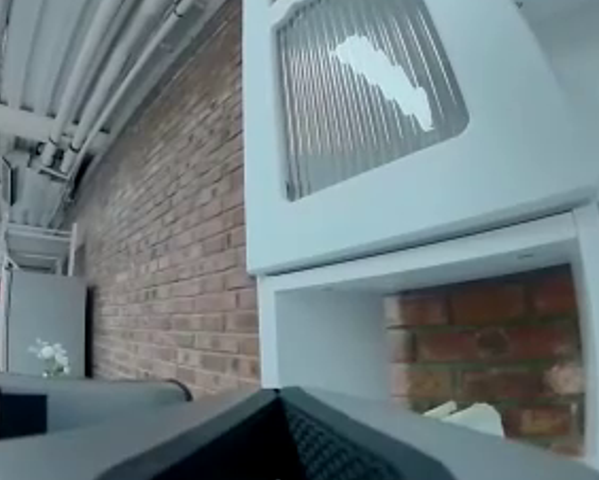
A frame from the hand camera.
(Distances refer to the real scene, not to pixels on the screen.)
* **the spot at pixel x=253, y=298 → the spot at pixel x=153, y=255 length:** 69 cm
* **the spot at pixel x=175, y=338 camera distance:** 108 cm
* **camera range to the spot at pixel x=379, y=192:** 23 cm
